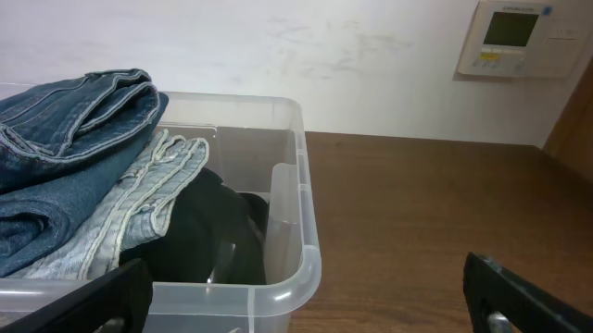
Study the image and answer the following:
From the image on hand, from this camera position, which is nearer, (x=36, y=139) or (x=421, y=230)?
(x=36, y=139)

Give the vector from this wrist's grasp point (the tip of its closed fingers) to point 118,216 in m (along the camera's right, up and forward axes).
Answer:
(-0.107, 0.003, 0.087)

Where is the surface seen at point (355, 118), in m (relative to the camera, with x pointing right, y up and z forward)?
(0.127, 0.096, 0.622)

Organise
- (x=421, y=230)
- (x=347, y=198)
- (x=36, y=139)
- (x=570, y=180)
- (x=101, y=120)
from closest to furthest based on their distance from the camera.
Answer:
1. (x=36, y=139)
2. (x=101, y=120)
3. (x=421, y=230)
4. (x=347, y=198)
5. (x=570, y=180)

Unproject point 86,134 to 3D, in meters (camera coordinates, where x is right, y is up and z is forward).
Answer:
(-0.146, 0.022, 0.210)

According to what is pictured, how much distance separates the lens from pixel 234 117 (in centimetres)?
36.2

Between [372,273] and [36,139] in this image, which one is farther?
[372,273]

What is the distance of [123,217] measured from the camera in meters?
0.182

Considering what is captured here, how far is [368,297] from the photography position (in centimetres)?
28.4

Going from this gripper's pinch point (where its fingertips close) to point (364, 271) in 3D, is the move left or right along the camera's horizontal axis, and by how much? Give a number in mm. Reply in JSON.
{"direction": "right", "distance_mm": 73}

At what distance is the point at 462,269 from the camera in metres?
0.085

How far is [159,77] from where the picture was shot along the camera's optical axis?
1.874 ft

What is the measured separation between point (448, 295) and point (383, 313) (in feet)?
0.242

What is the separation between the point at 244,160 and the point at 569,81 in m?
0.659

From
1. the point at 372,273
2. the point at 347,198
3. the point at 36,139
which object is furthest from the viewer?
the point at 347,198

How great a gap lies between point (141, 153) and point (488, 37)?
0.605 metres

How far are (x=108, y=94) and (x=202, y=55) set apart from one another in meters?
0.342

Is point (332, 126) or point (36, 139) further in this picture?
point (332, 126)

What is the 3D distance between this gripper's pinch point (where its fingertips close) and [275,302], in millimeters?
36

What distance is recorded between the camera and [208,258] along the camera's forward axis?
0.206m

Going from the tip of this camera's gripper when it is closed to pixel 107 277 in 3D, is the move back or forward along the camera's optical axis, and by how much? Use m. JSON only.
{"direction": "back", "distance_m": 0.020}

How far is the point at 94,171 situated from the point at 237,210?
0.110 metres

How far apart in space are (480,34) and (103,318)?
2.183 ft

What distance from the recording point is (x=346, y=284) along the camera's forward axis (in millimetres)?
295

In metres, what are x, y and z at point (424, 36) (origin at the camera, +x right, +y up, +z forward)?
(0.240, 0.237, 0.548)

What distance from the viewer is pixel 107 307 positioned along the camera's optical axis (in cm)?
7.0

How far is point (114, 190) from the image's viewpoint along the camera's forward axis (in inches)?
8.18
